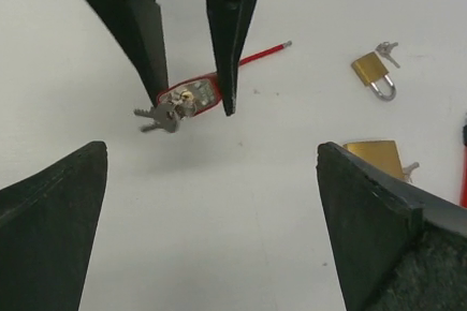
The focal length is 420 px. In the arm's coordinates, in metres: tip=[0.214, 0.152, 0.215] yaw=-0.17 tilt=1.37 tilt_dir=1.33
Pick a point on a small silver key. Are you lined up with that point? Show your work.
Small silver key: at (384, 48)
Where the gripper would land if lowered straight down: (128, 245)
Gap right in the picture ≈ 0.286 m
Gap up in the picture ≈ 0.244 m
Picture right, in the arm's axes = (cos(yaw), sin(yaw)) = (cos(-0.17), sin(-0.17)) = (0.986, -0.169)
Picture up, in the arm's axes = (-sin(yaw), cos(yaw)) = (0.169, 0.986)
Move = gap right · picture right + gap up · picture up = 0.286 · (0.986, -0.169) + 0.244 · (0.169, 0.986) = (0.323, 0.192) m
Goal = tip + move = (0.214, 0.152) + (0.323, 0.192) = (0.537, 0.344) m
Length of the move = √(0.323² + 0.192²) = 0.376 m
Lined up (within 0.02 m)? 0.376 ≥ 0.02, so no
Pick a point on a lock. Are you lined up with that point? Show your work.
Lock: at (367, 67)
Where the gripper would land if lowered straight down: (128, 245)
Gap right in the picture ≈ 0.248 m
Gap up in the picture ≈ 0.205 m
Picture right, in the arm's axes = (cos(yaw), sin(yaw)) = (cos(-0.17), sin(-0.17)) = (0.986, -0.169)
Picture up, in the arm's axes = (-sin(yaw), cos(yaw)) = (0.169, 0.986)
Move = gap right · picture right + gap up · picture up = 0.248 · (0.986, -0.169) + 0.205 · (0.169, 0.986) = (0.279, 0.160) m
Goal = tip + move = (0.214, 0.152) + (0.279, 0.160) = (0.493, 0.312) m
Length of the move = √(0.279² + 0.160²) = 0.322 m
Lined up (within 0.02 m)? 0.322 ≥ 0.02, so no
